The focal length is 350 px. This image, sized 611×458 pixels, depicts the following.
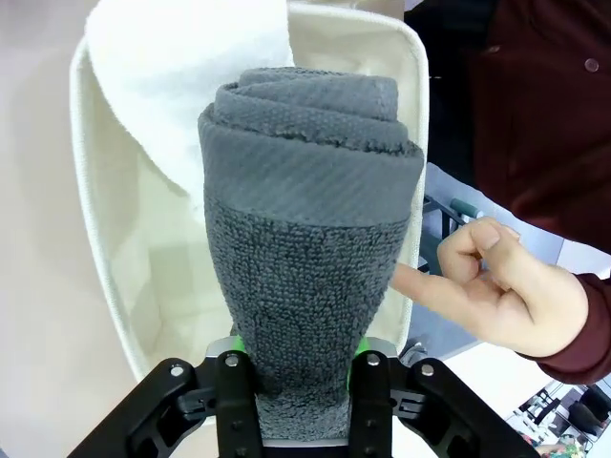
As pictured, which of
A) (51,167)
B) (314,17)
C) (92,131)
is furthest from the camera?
(51,167)

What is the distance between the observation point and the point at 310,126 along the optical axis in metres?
0.072

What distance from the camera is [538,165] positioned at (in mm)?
338

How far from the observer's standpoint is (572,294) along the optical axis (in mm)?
162

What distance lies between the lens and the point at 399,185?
8.2cm

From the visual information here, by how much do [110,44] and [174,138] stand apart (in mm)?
59

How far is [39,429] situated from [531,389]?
1431mm

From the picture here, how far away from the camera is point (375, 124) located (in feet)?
0.248

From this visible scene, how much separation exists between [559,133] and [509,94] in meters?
0.080

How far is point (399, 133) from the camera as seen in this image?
79 mm

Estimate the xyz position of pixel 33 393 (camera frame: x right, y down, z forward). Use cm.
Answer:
(-32.4, 18.6, 28.7)

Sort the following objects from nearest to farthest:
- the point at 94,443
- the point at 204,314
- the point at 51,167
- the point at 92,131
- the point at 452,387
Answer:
the point at 94,443
the point at 452,387
the point at 92,131
the point at 51,167
the point at 204,314

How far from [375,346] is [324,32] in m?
0.207

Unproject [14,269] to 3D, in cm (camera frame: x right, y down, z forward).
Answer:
(-27.5, 3.1, 24.2)

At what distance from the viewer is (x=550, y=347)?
17.5 centimetres

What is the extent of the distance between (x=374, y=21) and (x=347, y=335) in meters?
0.187

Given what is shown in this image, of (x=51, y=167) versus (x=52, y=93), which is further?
(x=51, y=167)

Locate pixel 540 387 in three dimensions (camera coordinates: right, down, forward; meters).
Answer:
(0.955, 0.618, 1.091)

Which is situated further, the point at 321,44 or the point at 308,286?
the point at 321,44

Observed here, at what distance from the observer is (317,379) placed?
0.104m

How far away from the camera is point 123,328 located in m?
0.182

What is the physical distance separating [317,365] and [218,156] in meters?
0.068
